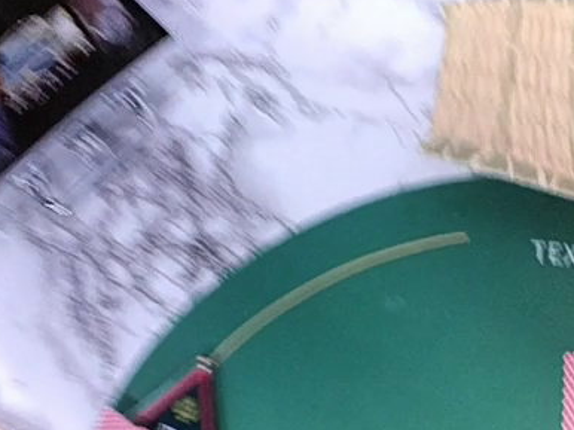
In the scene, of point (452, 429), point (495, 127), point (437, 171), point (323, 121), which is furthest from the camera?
point (323, 121)

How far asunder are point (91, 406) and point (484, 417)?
0.758ft

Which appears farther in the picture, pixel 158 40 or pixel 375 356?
pixel 158 40

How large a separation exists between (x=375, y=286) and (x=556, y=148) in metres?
0.128

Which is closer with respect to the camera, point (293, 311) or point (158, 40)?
point (293, 311)

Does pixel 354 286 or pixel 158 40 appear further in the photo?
pixel 158 40

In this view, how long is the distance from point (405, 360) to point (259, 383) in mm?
79

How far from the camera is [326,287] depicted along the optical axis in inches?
11.07

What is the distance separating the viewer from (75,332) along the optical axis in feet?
1.061

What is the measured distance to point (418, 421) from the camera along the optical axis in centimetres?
23.0

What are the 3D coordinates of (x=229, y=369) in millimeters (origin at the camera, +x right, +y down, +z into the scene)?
(-32, 85, 275)

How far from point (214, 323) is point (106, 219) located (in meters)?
0.129

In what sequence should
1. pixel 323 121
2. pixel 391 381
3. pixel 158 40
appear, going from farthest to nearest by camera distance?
pixel 158 40 → pixel 323 121 → pixel 391 381

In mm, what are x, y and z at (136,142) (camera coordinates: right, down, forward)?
(-113, -55, 371)

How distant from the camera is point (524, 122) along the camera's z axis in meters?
0.267

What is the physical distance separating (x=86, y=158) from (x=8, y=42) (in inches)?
8.13

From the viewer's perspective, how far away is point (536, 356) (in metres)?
0.227

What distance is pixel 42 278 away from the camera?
356mm

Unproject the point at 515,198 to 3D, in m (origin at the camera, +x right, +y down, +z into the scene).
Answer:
(0.129, -0.010, 0.271)

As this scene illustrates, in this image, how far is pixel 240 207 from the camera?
0.328 m

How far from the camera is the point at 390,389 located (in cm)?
24.3

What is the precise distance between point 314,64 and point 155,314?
211 millimetres

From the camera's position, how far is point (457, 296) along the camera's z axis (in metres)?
0.255
